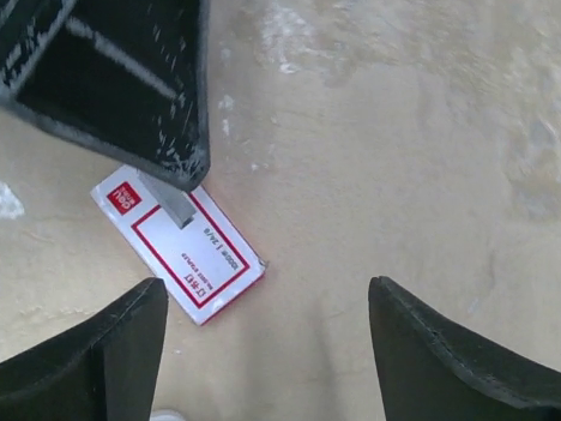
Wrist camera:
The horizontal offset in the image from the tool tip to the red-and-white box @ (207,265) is 2.4 centimeters left.
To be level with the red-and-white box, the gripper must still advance 3.9 centimeters.
